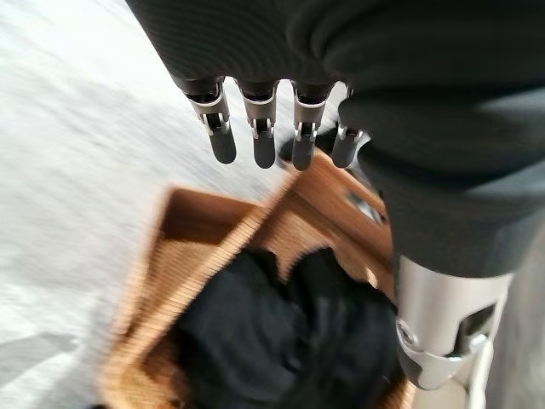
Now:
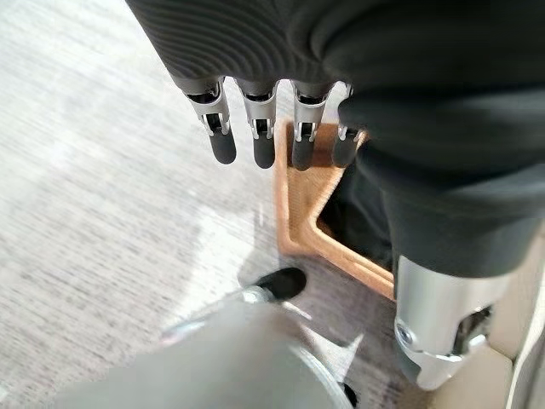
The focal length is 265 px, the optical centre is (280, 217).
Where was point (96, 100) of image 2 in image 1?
out of view
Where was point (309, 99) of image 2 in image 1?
on the gripper
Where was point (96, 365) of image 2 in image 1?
out of view
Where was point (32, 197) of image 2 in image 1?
out of view
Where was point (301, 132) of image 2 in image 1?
on the gripper
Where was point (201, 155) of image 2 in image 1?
[65, 213]
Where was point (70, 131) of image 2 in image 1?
out of view
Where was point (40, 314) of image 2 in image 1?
out of view
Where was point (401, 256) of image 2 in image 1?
on the gripper
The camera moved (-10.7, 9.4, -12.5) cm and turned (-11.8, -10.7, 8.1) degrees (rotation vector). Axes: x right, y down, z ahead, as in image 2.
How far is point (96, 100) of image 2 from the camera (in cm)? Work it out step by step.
Match in image 1: out of view, so can't triangulate
Estimated depth: about 68.0 cm
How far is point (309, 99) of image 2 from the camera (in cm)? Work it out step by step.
Match in image 1: it moves with the camera, so can't triangulate
Estimated depth: about 12.5 cm
